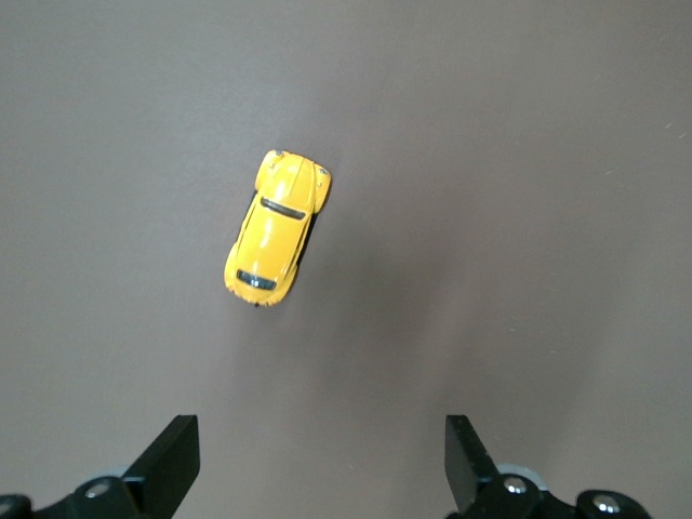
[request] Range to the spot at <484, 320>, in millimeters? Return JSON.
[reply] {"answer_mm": 332}
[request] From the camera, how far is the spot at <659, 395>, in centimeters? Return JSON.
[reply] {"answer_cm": 36.6}
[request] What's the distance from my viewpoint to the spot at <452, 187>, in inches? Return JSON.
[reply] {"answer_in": 12.3}
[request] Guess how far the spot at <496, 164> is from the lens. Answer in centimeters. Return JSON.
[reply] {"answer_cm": 31.4}
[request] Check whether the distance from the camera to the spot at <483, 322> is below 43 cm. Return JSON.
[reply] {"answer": true}
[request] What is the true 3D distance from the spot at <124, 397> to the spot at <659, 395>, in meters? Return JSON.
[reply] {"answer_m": 0.441}
